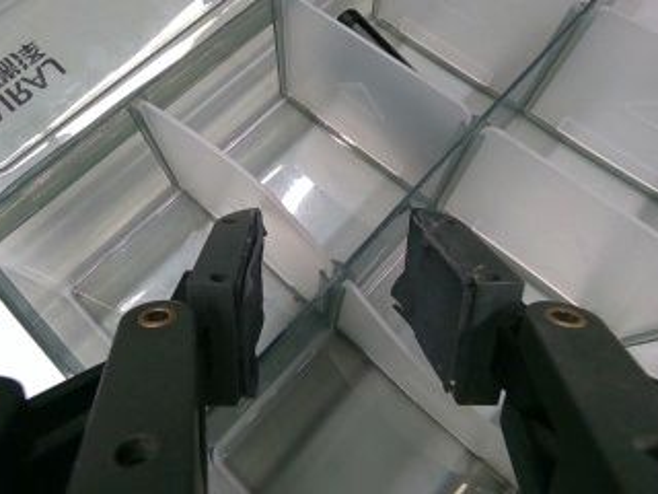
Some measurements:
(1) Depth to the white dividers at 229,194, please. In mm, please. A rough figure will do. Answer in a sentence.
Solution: That's 106mm.
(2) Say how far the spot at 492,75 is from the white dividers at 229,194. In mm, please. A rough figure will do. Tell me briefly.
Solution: Around 102mm, point to point.
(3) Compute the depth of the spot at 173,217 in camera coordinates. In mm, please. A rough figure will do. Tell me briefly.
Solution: Looks like 137mm.
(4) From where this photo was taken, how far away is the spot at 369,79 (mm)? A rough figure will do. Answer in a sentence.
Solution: That's 117mm.
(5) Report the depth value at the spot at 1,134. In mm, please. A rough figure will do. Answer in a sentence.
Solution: I'd estimate 149mm.
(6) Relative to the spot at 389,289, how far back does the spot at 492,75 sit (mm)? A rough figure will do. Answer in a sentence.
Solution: My estimate is 22mm.
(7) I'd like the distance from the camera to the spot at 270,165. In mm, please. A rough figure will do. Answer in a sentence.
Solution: That's 145mm.
